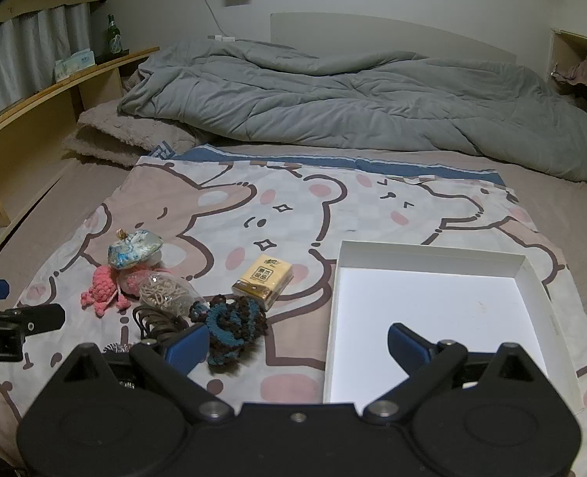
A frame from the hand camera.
Operator: Which of these is closer to the viewer: the white box at (435, 253) or the point at (498, 194)? Tell me briefly.
Robot: The white box at (435, 253) is closest.
Operator: how far away is the point at (245, 61) from the camera in this shot
Tell me briefly.
Robot: Estimated at 0.890 m.
Operator: In the actual world, the point at (498, 194) is how far from the white box at (435, 253)? Tell me briefly.
Robot: About 0.342 m.
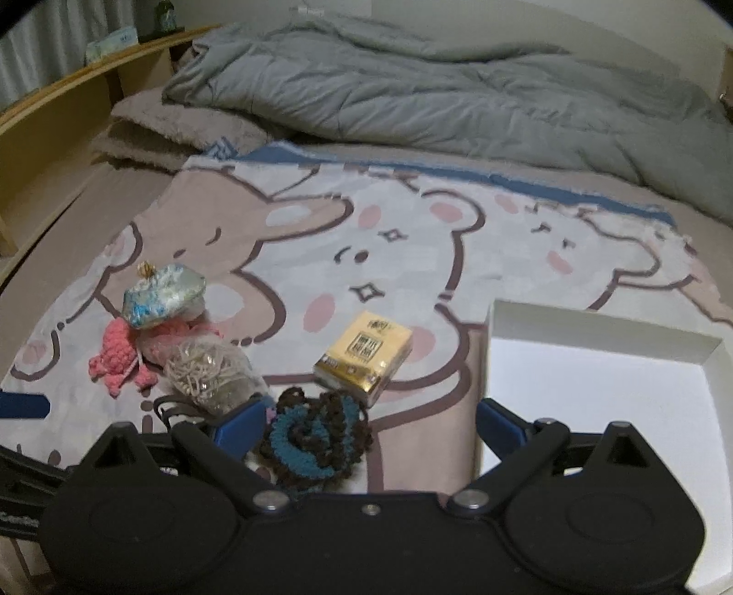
Operator: Which of these is closer to the viewer: the brown-and-teal crocheted scrunchie at (316, 440) or the cartoon-bear blanket at (390, 256)? Tell me briefly.
Robot: The brown-and-teal crocheted scrunchie is closest.
Operator: how far away is the rumpled grey duvet at (435, 92) from the camera in this shot
Tell me briefly.
Robot: Estimated at 0.612 m.
Operator: In the actual world, the open white box at (596, 389) is how far from the brown-and-teal crocheted scrunchie at (316, 440)? Tell me briefly.
Robot: About 0.252 m.
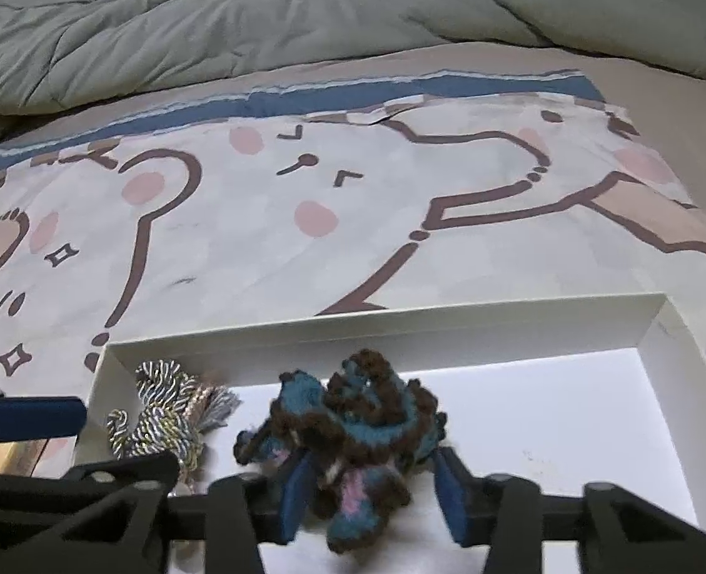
Operator: Which of these is closer to the viewer: the point at (42, 44) or the box floor at (554, 420)? Tell me briefly.
Robot: The box floor at (554, 420) is closest.
Operator: how far away is the point at (453, 47) from the camera in this shot
Tell me briefly.
Robot: Estimated at 0.574 m.
Operator: In the actual world, the box floor at (554, 420) is how far from the point at (42, 44)? Tell me briefly.
Robot: About 0.740 m.
